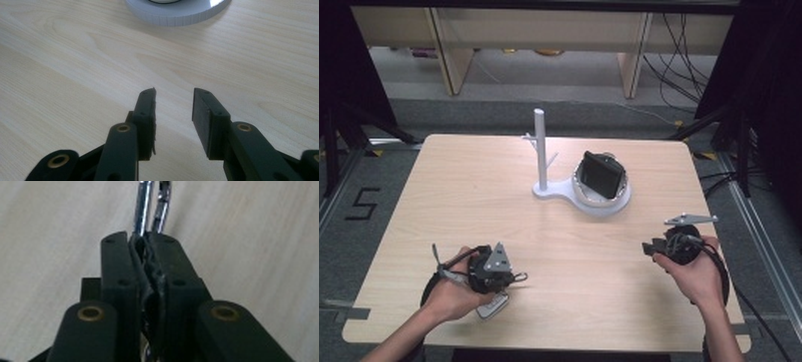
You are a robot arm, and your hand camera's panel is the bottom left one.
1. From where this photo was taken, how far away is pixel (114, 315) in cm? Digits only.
7.1
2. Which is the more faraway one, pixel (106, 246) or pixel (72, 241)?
pixel (72, 241)
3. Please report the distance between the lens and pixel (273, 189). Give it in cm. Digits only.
14.1
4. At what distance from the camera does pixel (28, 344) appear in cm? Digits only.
12.9
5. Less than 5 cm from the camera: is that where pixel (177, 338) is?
no
